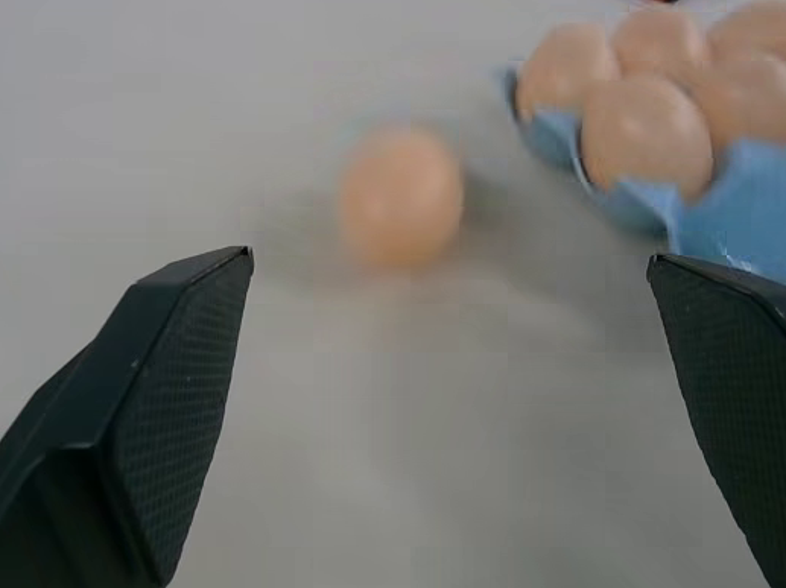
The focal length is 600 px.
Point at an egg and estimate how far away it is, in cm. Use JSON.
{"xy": [403, 195], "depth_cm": 17.3}
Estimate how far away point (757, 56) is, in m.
0.205
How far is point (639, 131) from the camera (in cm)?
19.5
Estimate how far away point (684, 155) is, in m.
0.185
